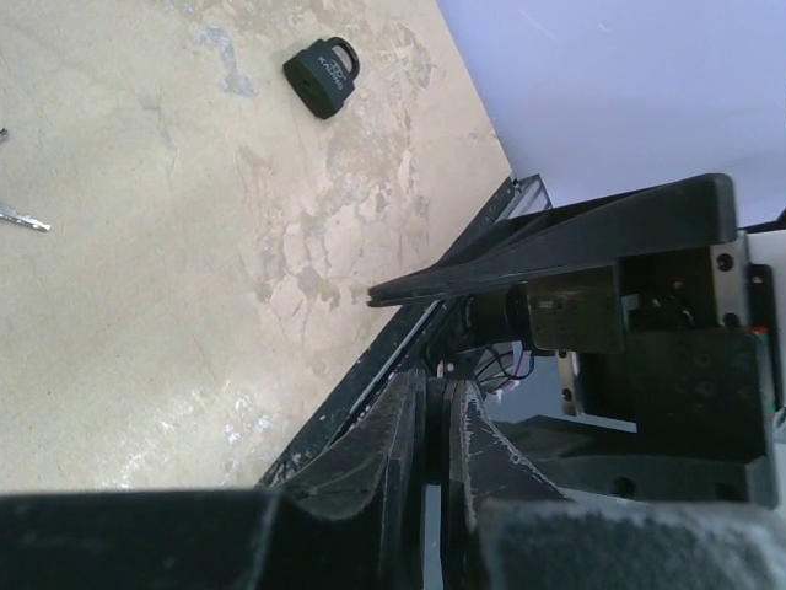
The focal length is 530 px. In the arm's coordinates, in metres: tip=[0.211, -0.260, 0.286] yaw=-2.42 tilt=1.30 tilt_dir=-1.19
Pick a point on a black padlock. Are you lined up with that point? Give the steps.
Black padlock: at (319, 76)
Going straight down, the gripper lands at: (88, 421)
Error right in the image ≈ 0.108 m
Error up in the image ≈ 0.299 m
Image right, in the arm's axes = (cos(yaw), sin(yaw)) = (cos(-2.42), sin(-2.42)) = (-0.751, -0.661)
Image up, in the arm's axes = (-sin(yaw), cos(yaw)) = (0.661, -0.751)
Move = error right · image right + error up · image up = 0.108 · (-0.751, -0.661) + 0.299 · (0.661, -0.751) = (0.117, -0.296) m
Target = tip + move = (0.211, -0.260) + (0.117, -0.296) = (0.328, -0.556) m
Distance to move = √(0.117² + (-0.296)²) = 0.318 m
Lined up (within 0.02 m)? 0.318 ≥ 0.02, so no
